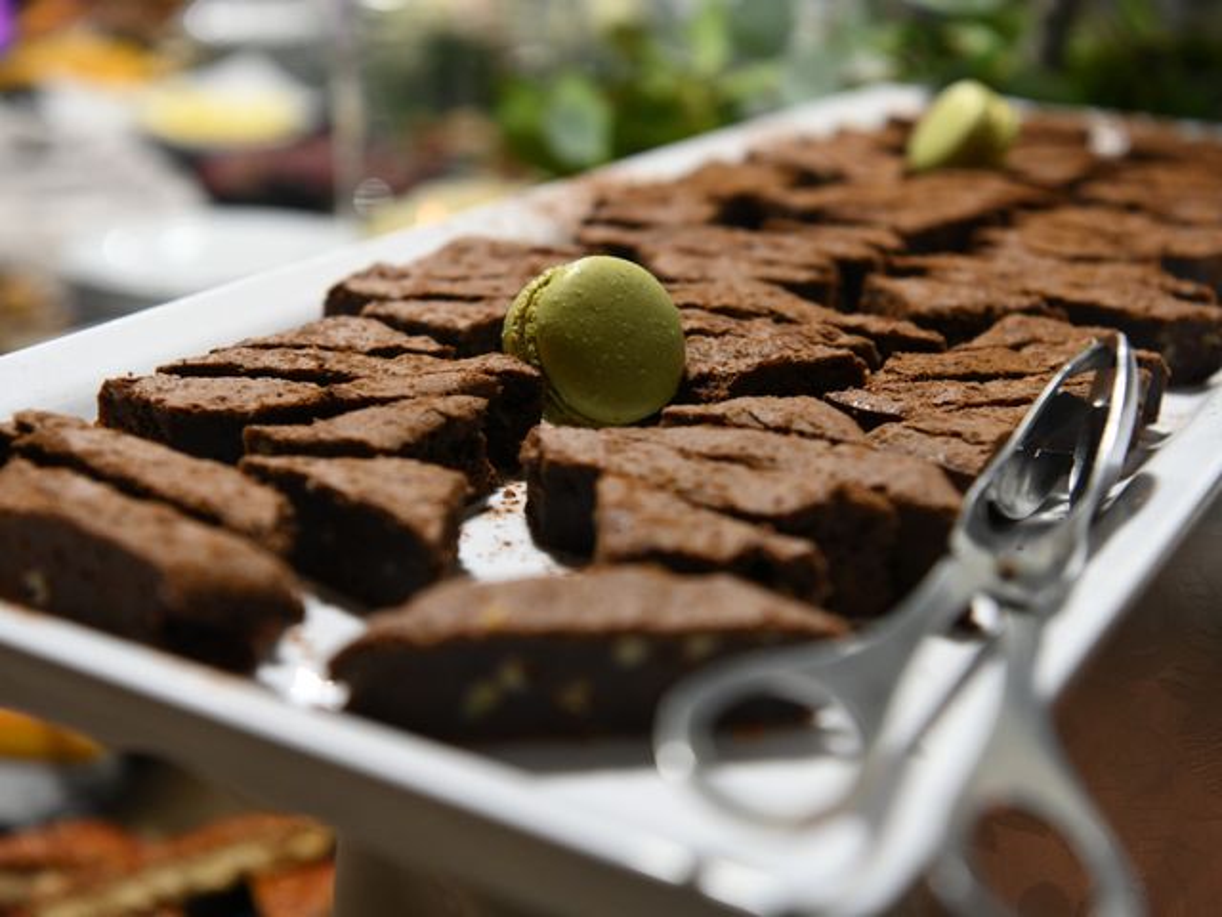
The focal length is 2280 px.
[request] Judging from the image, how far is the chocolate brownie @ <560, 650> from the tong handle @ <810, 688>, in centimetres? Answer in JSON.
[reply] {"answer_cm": 4.5}
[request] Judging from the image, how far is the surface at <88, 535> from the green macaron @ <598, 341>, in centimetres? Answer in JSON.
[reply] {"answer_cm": 12.4}
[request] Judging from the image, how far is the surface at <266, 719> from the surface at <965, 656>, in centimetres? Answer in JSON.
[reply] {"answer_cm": 12.3}
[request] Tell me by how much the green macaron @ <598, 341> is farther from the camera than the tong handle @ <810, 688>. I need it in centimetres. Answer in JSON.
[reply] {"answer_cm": 11.3}
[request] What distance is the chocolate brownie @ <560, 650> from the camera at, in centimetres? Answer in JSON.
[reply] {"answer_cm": 39.2}
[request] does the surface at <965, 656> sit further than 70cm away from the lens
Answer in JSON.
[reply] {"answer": false}
